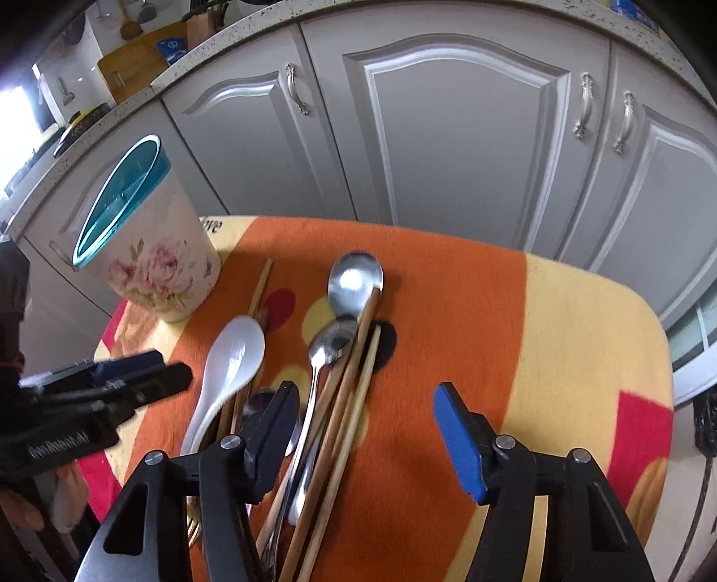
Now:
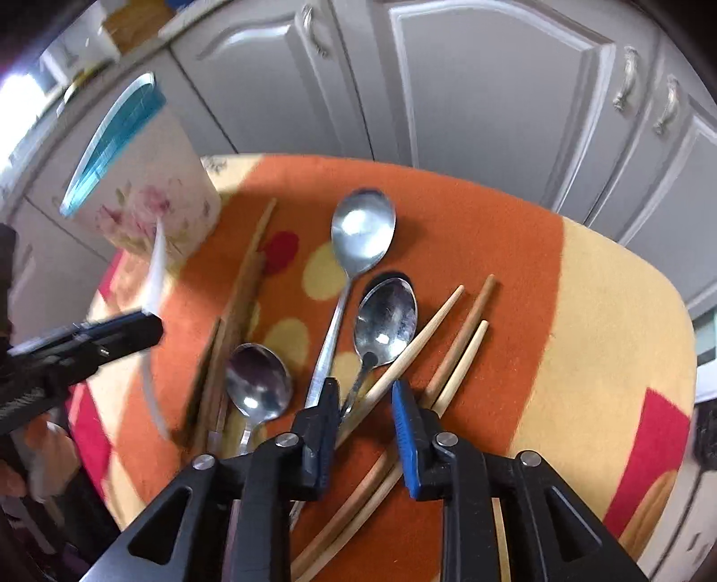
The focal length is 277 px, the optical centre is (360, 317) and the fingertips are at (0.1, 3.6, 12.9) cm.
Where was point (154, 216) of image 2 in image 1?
[163, 272]
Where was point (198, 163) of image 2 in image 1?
[199, 224]
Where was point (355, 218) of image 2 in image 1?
[347, 276]
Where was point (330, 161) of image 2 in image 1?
[319, 223]
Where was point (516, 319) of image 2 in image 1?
[491, 345]
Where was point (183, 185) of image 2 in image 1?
[188, 245]
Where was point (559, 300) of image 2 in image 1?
[527, 324]
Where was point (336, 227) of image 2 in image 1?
[332, 285]
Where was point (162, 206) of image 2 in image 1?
[171, 264]
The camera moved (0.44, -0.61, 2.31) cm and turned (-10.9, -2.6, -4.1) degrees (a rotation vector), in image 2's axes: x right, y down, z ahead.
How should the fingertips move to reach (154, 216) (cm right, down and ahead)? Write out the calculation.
Same point in image 1: (163, 272)
Lens distortion: too large to triangulate
Depth ≈ 14.5 cm
Right of the camera ≈ -14.6 cm
Down from the camera ≈ -7.2 cm
From the fingertips = (right, down, depth) - fingertips = (-14.6, -7.2, 14.5) - (0.1, 3.6, 12.9) = (-14.7, -10.8, 1.6) cm
Between the fingers? no
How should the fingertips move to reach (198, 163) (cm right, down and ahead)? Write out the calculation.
Same point in image 1: (199, 224)
Lens distortion: too large to triangulate
Depth ≈ 16.8 cm
Right of the camera ≈ -13.0 cm
Down from the camera ≈ -12.4 cm
From the fingertips = (right, down, depth) - fingertips = (-13.0, -12.4, 16.8) - (0.1, 3.6, 12.9) = (-13.1, -16.0, 3.9) cm
Between the fingers? no
